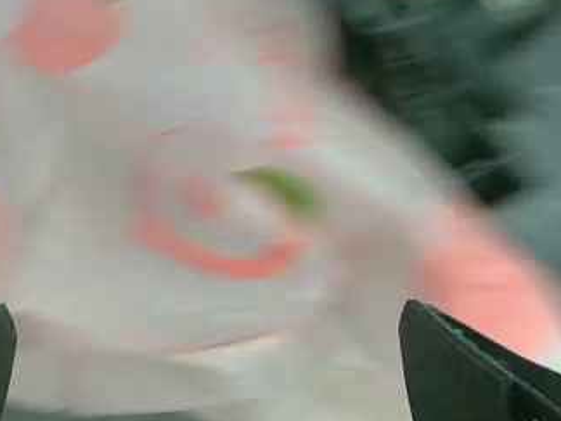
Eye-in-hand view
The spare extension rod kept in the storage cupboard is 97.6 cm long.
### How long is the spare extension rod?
The spare extension rod is 97.6 cm long.

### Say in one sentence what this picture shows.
It's a blurry close-up of a crinkled white sheet or bag with reddish-pink printing and a small green mark, seen between two dark gripper fingers.

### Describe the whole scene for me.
A pale, wrinkled, flexible item printed with coral-pink shapes and a touch of green fills most of the view. Behind it at the upper right is a dark, greenish-grey blurred area, and dark gripper fingers show at the lower left and lower right edges.

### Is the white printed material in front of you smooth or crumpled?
It looks crumpled, with soft folds and creases.

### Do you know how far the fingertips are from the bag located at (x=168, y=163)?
0.159 meters

